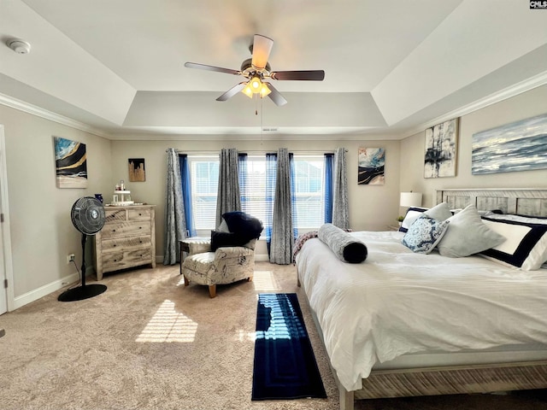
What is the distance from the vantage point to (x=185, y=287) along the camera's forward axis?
3154mm

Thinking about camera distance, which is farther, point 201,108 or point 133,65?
point 201,108

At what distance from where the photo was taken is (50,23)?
1.89m

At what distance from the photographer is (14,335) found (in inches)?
83.1

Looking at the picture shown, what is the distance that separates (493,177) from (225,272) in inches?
130

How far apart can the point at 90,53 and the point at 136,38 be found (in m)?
0.61

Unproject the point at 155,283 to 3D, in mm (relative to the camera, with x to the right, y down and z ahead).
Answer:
(-1718, 1135, 3287)

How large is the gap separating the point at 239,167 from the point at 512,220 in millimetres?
3581

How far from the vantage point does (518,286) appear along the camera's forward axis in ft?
4.40

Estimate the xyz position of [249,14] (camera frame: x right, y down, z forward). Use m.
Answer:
(-0.19, -1.53, 1.81)

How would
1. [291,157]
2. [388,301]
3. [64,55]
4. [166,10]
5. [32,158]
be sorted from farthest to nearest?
[291,157], [32,158], [64,55], [166,10], [388,301]

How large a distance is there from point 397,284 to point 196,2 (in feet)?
7.96

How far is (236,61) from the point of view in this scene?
2.47 m

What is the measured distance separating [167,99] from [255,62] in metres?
1.96

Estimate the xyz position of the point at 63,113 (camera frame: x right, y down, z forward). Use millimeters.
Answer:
(-2748, -1203, 2967)

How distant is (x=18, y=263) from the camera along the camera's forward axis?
2648 mm

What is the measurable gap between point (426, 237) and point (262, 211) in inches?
108

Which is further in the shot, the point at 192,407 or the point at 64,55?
the point at 64,55

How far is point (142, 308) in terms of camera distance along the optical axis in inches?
102

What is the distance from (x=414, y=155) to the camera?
3.86 meters

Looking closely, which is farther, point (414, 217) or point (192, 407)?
point (414, 217)

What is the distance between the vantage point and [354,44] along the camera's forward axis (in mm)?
2203

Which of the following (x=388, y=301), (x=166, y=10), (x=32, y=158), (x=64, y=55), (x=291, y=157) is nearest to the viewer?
(x=388, y=301)
